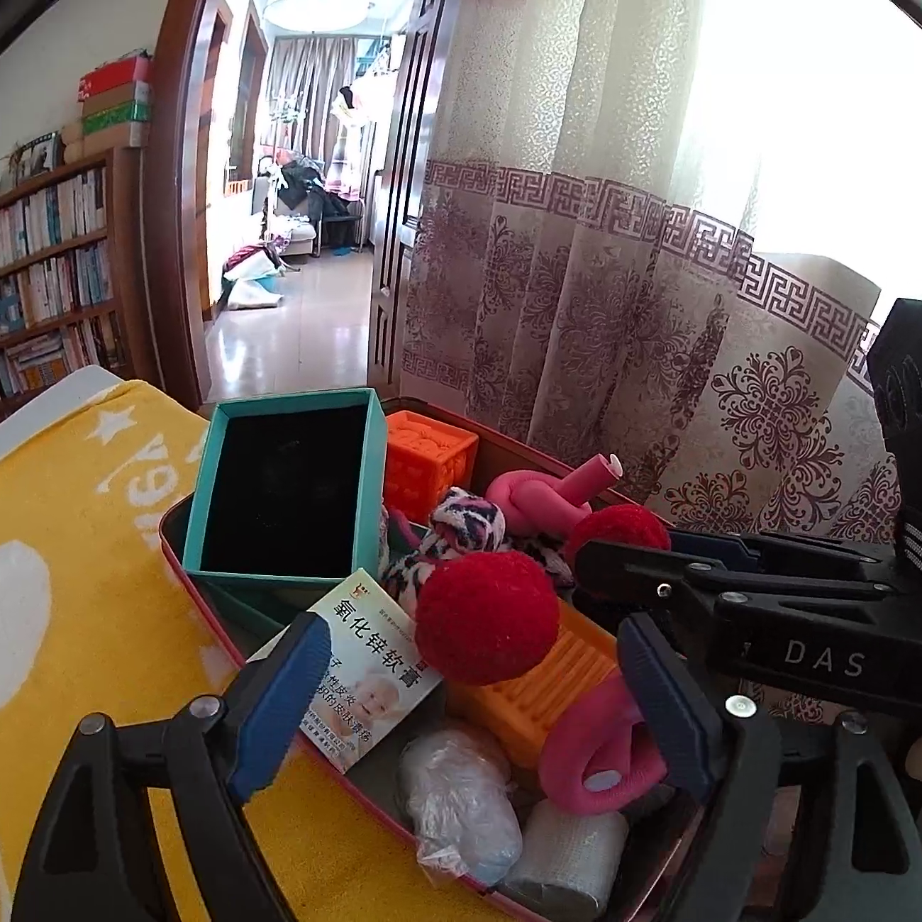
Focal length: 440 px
After turning this image 90 degrees to the right, is the pink toy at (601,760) in the bottom or top half?

bottom

Sliding the camera sideways to centre the pink toy, which way should it move, left or right?

right

